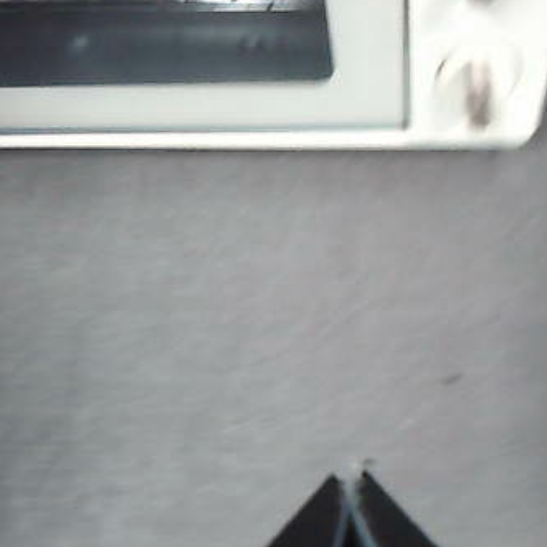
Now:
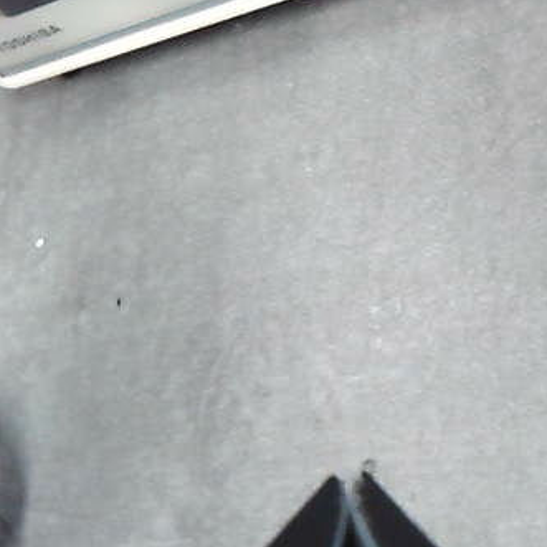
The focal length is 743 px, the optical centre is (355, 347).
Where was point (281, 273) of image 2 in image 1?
[143, 382]
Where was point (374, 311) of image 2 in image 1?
[227, 431]
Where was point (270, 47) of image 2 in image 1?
[156, 173]
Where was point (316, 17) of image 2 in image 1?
[202, 159]
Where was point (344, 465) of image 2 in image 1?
out of view
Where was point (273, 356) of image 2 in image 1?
[126, 458]
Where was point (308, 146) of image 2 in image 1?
[182, 271]
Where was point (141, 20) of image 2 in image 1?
[40, 126]
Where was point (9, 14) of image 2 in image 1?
out of view
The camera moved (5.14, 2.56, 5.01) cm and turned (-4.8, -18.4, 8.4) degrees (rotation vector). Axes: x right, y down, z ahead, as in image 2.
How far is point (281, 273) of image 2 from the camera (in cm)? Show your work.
Same point in image 1: (143, 382)
Lens distortion: small
Without the rotation = (143, 382) rotated by (4.8, 18.4, -8.4) degrees = (389, 332)
Disparity in x = 389 - 281 = 108 px
Pixels from centre = 389 - 355 = 34 px
Depth = (focal length * move right - pixels from centre * move ahead) / disparity = (743 * 5.14 - 34 * 5.01) / 108 = (3819.02 - 170.34) / 108 = 3648.68 / 108 = 33.8 cm
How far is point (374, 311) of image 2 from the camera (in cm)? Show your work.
Same point in image 1: (227, 431)
Lens distortion: small
Without the rotation = (227, 431) rotated by (4.8, 18.4, -8.4) degrees = (476, 368)
Disparity in x = 476 - 374 = 102 px
Pixels from centre = 476 - 355 = 121 px
Depth = (focal length * move right - pixels from centre * move ahead) / disparity = (743 * 5.14 - 121 * 5.01) / 102 = (3819.02 - 606.21) / 102 = 3212.81 / 102 = 31.5 cm
